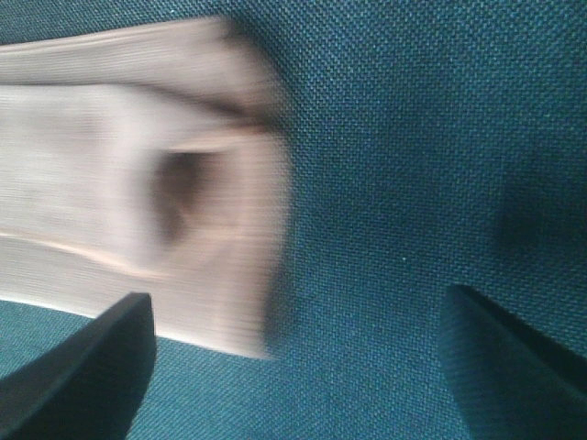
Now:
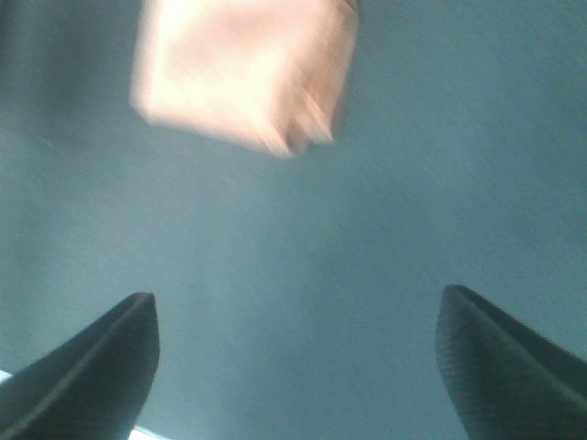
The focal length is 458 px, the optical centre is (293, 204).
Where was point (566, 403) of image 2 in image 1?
on the gripper
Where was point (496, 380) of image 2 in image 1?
on the gripper
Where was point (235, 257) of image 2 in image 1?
out of view
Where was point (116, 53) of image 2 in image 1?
out of view
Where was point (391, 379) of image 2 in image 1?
out of view
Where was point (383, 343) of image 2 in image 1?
out of view
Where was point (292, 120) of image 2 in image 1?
hidden
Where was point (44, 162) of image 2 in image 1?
out of view
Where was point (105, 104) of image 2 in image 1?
out of view
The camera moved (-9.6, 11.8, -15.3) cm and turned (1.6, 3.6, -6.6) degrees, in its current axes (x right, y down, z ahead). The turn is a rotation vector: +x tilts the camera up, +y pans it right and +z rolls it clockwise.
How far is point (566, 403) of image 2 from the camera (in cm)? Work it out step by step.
Same point in image 1: it moves with the camera, so can't triangulate
Depth by eye ≈ 6.9 cm
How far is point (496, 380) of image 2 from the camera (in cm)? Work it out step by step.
Same point in image 1: it moves with the camera, so can't triangulate
Depth by eye ≈ 9.1 cm
